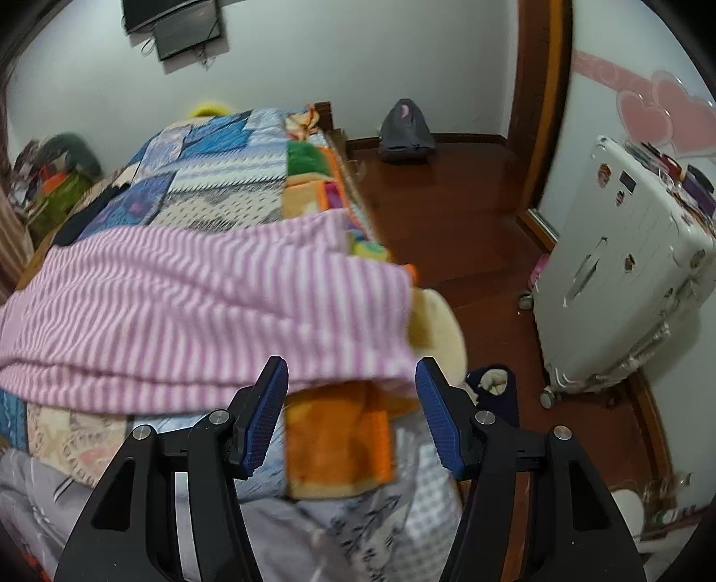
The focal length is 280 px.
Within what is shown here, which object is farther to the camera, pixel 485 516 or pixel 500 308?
pixel 500 308

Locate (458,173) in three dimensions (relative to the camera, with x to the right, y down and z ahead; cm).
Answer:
(63.4, -72.6, 140.8)

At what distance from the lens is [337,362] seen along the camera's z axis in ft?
0.640

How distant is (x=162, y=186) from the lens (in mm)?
410

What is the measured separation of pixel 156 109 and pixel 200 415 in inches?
73.63

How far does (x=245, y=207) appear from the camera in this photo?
0.376 metres

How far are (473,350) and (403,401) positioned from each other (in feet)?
2.045

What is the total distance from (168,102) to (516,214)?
2036mm

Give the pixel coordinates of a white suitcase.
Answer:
(622, 268)

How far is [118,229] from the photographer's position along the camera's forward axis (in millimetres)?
272

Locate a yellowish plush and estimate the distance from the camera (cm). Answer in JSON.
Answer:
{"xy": [436, 327], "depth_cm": 28.1}

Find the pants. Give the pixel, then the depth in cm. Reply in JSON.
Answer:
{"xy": [201, 305], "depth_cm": 20.8}

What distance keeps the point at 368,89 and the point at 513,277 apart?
1397mm

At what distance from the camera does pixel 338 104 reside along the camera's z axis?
1420 mm

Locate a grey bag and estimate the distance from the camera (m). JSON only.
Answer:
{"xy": [405, 129], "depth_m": 1.366}

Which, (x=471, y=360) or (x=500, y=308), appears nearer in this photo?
(x=471, y=360)

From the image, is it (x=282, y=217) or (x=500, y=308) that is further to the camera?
(x=500, y=308)

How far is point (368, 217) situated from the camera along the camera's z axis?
55.3 centimetres

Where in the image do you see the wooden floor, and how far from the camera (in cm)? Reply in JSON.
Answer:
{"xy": [447, 201], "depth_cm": 121.8}

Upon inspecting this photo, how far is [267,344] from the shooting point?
0.200 metres

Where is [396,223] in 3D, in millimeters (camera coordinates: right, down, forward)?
(195, -315, 1129)

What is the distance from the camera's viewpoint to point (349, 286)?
0.712 ft
